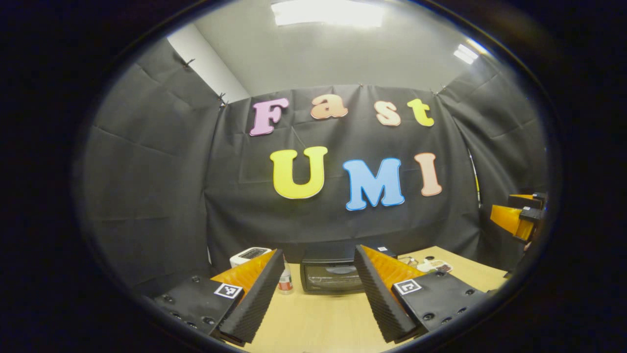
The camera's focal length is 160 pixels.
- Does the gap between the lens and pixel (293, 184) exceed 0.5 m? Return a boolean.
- true
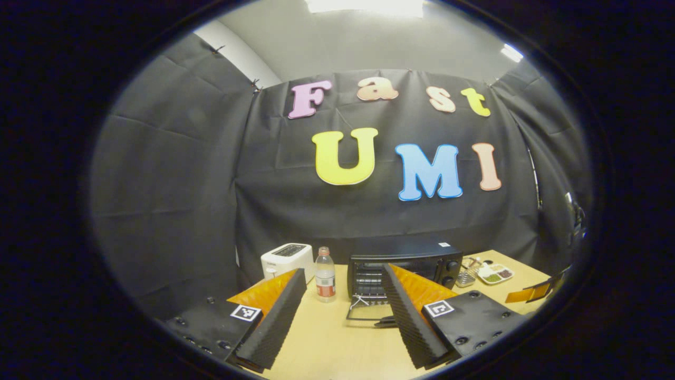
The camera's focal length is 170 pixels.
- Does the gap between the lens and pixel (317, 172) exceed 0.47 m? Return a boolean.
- true
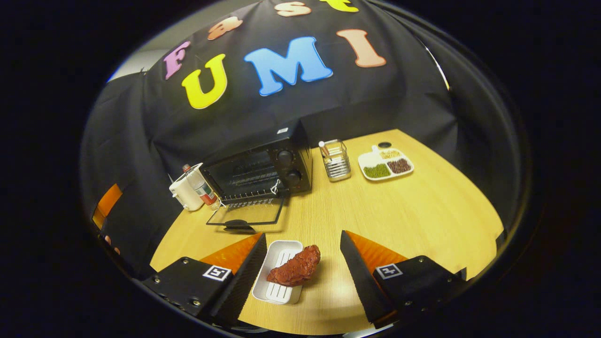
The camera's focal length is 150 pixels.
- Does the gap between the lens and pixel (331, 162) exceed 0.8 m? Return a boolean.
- false
